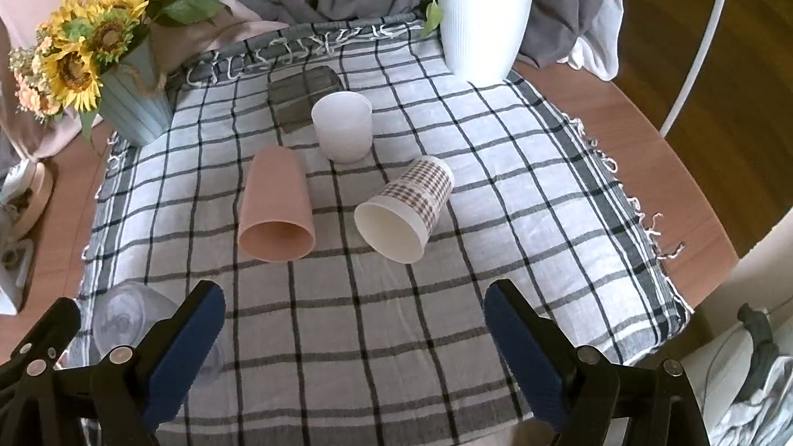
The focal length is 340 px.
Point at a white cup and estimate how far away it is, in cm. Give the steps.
Location: (341, 115)
Edge pixels: (341, 91), (341, 163)
Size in pixels = 163 - 91 = 72 px
Physical size ~ 8.5 cm
Depth = focal length * physical size / size in pixels = 340 * 8.5 / 72 = 40.1 cm
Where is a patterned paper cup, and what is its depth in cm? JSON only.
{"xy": [396, 221], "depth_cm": 28.6}
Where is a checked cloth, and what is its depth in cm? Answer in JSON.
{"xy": [356, 359], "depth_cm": 27.1}
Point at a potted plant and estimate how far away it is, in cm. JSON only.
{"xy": [91, 60], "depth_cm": 28.5}
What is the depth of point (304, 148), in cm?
43.4
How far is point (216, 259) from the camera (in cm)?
34.6
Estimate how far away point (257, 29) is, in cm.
56.7
